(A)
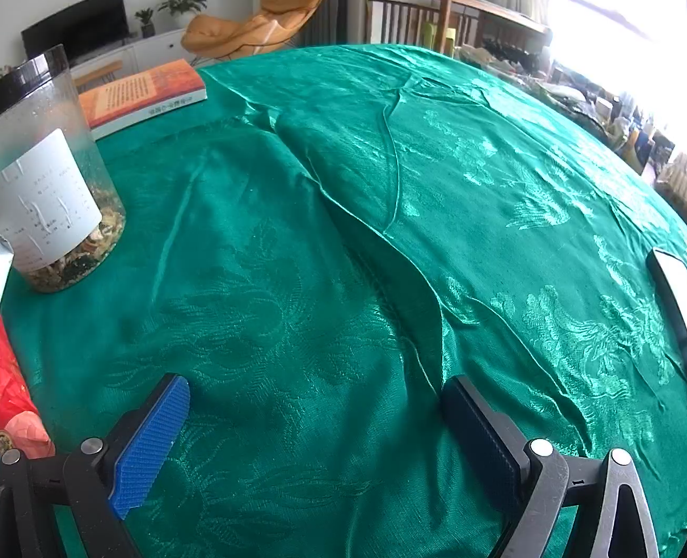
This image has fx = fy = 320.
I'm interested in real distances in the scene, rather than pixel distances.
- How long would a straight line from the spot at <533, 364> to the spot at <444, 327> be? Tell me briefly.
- Just about 47 mm.
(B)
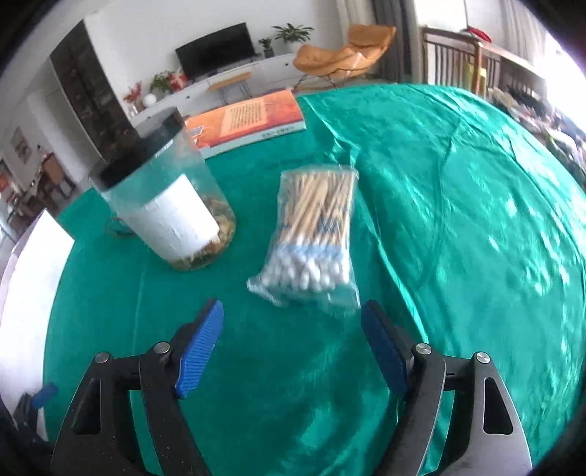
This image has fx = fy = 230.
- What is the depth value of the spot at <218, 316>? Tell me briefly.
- 106 mm or so.
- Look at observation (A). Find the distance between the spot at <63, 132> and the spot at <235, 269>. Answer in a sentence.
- It comes to 112 mm.
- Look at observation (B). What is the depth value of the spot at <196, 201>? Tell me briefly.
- About 162 mm from the camera.
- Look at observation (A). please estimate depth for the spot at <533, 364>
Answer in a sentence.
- I'd estimate 122 mm.
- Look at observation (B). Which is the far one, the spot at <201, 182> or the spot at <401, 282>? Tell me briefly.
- The spot at <201, 182>, I'd say.
